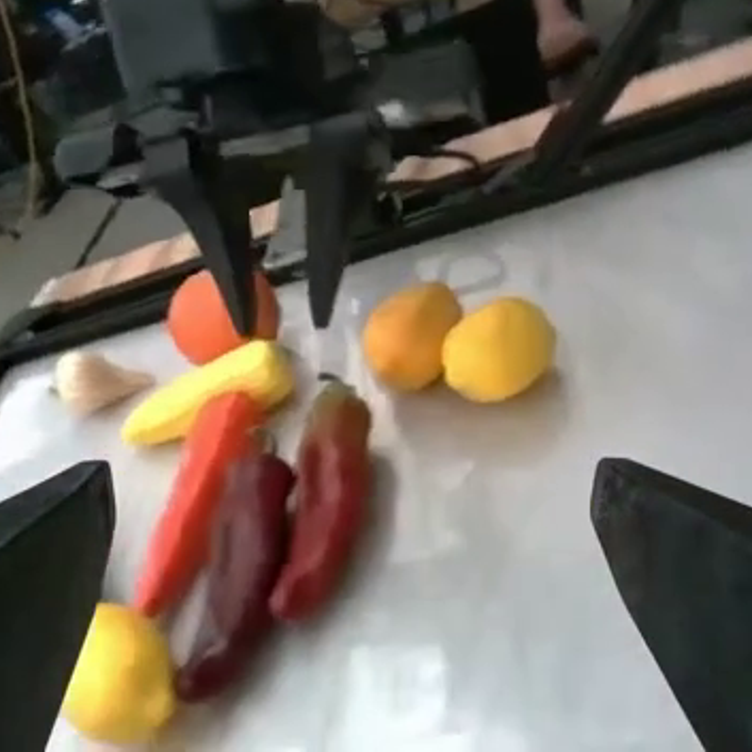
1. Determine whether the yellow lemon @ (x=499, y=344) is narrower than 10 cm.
Yes
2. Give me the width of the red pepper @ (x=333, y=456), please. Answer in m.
About 0.032 m
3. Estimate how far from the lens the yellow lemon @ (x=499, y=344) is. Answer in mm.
About 340 mm
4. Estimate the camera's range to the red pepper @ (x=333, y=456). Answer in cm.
About 33.2 cm
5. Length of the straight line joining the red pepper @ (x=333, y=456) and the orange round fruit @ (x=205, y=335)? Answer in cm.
About 15.9 cm
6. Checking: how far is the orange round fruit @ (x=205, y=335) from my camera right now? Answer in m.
About 0.456 m
